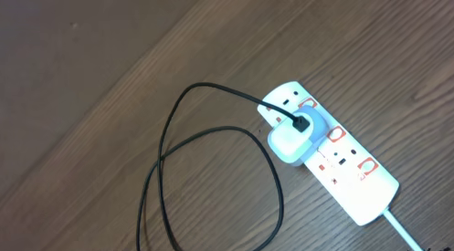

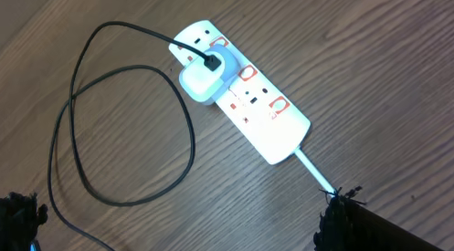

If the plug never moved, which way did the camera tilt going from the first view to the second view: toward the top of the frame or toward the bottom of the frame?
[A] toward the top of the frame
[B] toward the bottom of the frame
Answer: B
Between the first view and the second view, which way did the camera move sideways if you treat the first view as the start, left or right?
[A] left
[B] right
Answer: B
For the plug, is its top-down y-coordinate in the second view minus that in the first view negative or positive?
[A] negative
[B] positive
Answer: A
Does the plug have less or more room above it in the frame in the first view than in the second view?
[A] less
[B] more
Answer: B
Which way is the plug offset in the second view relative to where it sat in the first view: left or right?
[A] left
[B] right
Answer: A
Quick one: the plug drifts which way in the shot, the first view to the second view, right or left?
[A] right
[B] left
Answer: B
